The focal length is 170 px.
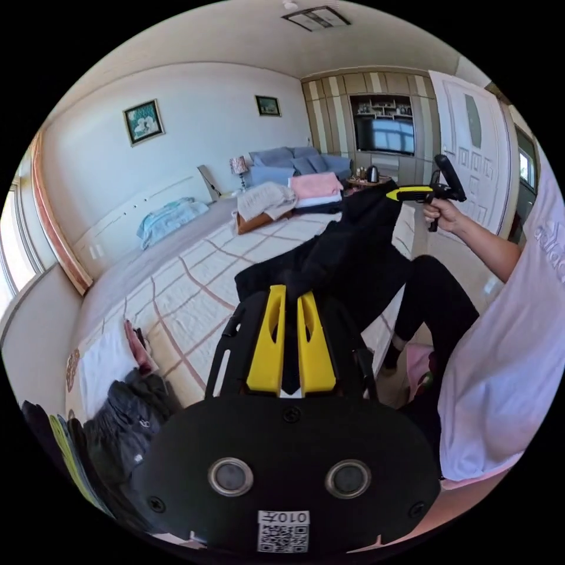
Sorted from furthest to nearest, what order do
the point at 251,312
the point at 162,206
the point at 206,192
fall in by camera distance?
1. the point at 206,192
2. the point at 162,206
3. the point at 251,312

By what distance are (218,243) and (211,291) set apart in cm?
37.9

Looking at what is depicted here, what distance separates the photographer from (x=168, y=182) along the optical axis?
1.491m

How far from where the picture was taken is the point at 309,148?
271.0 centimetres

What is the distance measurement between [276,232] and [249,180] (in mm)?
2090

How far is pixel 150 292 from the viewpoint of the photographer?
61.2 centimetres

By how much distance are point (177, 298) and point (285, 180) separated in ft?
6.499

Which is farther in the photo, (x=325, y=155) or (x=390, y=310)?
(x=325, y=155)

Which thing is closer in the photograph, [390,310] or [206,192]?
[390,310]

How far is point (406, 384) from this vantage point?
0.620 m

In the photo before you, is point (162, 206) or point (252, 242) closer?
point (252, 242)

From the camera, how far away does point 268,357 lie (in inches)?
2.85

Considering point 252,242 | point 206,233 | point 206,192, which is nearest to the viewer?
point 252,242

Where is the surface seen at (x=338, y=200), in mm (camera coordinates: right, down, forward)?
(280, -444, 749)

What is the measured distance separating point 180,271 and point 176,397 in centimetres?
55.9

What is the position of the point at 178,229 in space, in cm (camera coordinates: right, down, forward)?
(-99.3, -54.9, 131.5)

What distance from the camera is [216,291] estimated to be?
0.509 m

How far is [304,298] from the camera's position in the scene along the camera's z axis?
11.0cm

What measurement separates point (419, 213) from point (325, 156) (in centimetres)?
223.3

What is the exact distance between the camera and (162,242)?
1169 mm

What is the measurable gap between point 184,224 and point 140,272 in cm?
77.2

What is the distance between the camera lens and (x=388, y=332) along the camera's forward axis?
36.0 centimetres

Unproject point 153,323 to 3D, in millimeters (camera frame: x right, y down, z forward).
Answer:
(-449, 121, 458)
